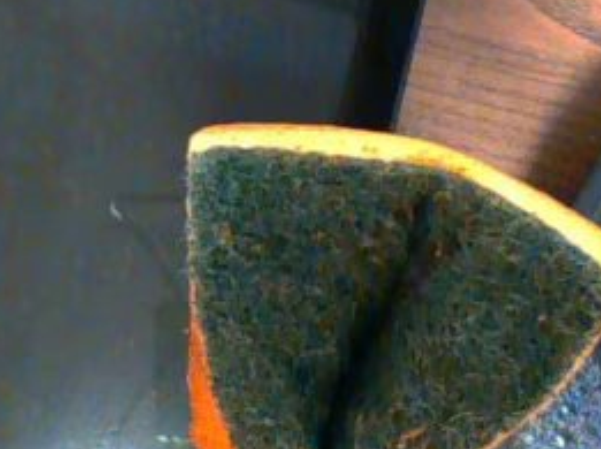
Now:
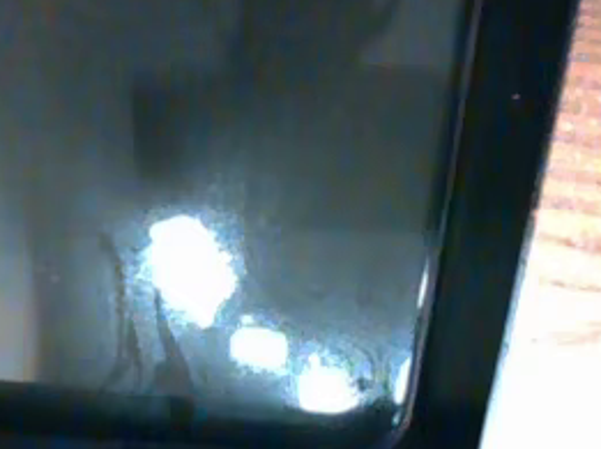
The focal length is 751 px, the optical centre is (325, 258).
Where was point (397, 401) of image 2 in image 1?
out of view
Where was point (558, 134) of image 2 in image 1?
out of view
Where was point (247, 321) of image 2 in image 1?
out of view
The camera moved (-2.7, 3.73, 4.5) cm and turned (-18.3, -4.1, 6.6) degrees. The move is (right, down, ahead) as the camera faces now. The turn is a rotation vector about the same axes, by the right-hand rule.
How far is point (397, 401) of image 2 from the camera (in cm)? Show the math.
In image 1: out of view, so can't triangulate
Estimated depth ≈ 18.2 cm
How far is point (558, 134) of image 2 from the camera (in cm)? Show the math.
In image 1: out of view, so can't triangulate
Estimated depth ≈ 16.3 cm
